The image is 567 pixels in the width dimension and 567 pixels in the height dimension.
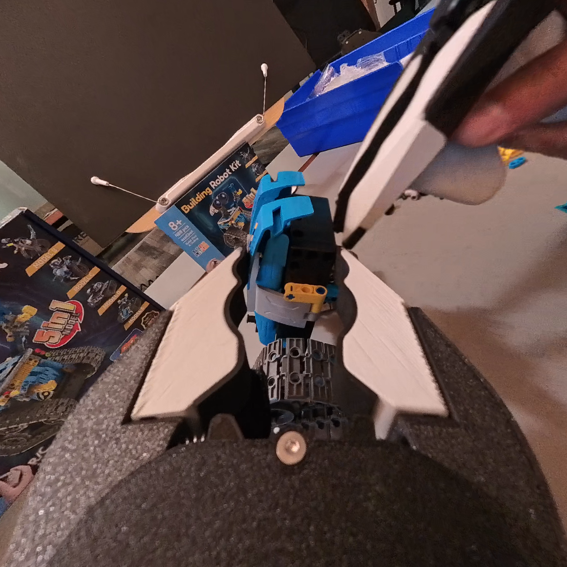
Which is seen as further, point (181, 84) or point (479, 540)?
point (181, 84)

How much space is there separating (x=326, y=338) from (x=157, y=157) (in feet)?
1.129

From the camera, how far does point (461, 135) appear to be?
0.351ft

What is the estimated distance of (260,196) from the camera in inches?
6.06

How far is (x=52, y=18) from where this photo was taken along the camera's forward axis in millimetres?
337

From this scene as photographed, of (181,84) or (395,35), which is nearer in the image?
(181,84)

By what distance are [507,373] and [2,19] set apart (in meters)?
0.631

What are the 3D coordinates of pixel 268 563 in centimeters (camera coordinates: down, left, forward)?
(4.1, 0.2, 4.0)

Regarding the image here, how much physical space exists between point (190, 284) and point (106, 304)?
13.3cm

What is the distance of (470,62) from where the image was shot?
0.280 ft

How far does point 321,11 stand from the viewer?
115.0 centimetres

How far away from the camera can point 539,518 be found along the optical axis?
4.5 centimetres

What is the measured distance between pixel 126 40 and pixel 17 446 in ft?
1.762

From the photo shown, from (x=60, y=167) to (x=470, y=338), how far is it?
49.6 centimetres

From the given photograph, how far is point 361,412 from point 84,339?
1.367 feet

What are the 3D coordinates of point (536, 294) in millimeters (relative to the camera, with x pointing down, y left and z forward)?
(7, -181, 182)

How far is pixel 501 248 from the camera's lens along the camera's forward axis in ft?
0.707

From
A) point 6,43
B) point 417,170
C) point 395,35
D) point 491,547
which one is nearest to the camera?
point 491,547

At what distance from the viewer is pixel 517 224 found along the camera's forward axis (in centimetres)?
22.1

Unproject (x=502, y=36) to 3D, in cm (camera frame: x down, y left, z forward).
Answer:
(-8.0, -7.1, 8.0)

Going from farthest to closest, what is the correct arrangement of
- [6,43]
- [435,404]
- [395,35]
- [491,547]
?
[395,35] → [6,43] → [435,404] → [491,547]

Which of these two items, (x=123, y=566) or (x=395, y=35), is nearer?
(x=123, y=566)

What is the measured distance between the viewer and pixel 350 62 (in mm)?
558
